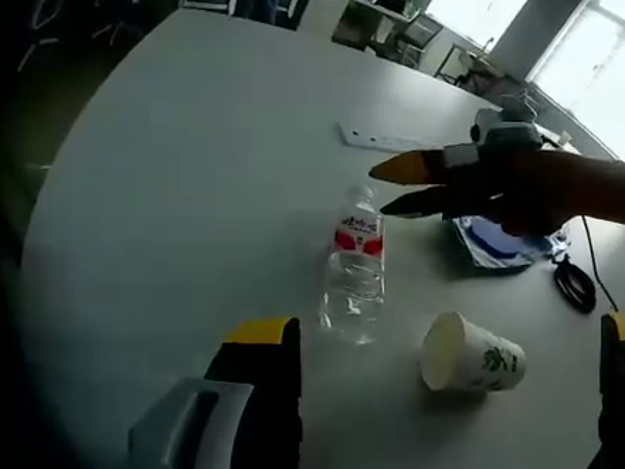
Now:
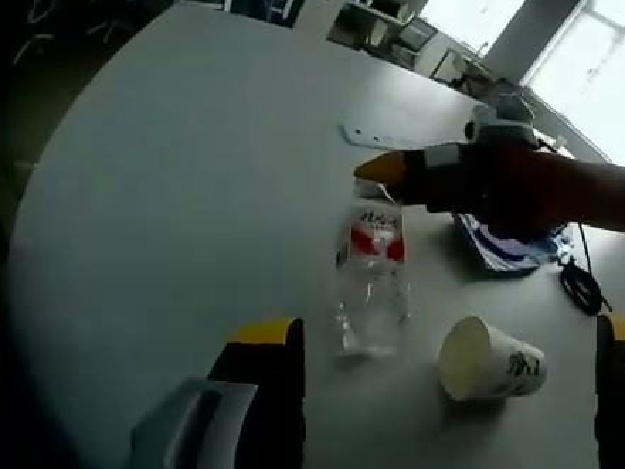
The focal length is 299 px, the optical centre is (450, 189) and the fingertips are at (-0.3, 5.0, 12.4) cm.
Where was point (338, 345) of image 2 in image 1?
[320, 335]
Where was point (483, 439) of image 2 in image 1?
[462, 431]
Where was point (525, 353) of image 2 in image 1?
[501, 349]
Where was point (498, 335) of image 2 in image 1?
[475, 330]
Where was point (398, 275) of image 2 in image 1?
[380, 273]
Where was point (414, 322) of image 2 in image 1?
[398, 316]
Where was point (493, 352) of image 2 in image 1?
[468, 347]
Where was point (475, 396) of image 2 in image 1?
[452, 388]
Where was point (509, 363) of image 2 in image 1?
[484, 358]
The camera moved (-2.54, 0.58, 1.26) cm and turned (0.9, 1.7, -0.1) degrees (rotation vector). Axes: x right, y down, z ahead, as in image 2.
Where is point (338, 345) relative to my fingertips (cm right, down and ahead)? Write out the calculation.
Same point in image 1: (320, 335)
Lens distortion: too large to triangulate
Depth ≈ 19.9 cm
Right of the camera ≈ -8.8 cm
Down from the camera ≈ 12.2 cm
Offset = (right, down, depth) - fingertips = (-8.8, 12.2, 19.9) - (-0.3, 5.0, 12.4) = (-8.5, 7.2, 7.5) cm
Between the fingers? no
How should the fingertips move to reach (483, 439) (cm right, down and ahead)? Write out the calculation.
Same point in image 1: (462, 431)
Lens distortion: too large to triangulate
Depth ≈ 18.8 cm
Right of the camera ≈ 2.8 cm
Down from the camera ≈ 21.5 cm
Offset = (right, down, depth) - fingertips = (2.8, 21.5, 18.8) - (-0.3, 5.0, 12.4) = (3.1, 16.5, 6.4) cm
Between the fingers? no
